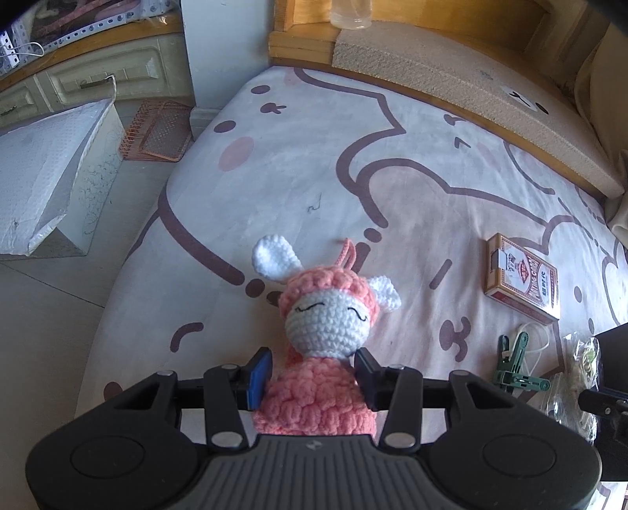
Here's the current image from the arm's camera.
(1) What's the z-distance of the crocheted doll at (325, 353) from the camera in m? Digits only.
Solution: 0.129
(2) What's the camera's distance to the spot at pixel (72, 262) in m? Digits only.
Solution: 0.360
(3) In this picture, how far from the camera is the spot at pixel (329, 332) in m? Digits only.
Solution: 0.128
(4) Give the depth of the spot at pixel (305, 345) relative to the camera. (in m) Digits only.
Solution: 0.130
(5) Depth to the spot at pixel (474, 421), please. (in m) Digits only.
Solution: 0.062
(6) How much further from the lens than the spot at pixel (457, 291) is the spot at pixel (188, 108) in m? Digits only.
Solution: 0.218
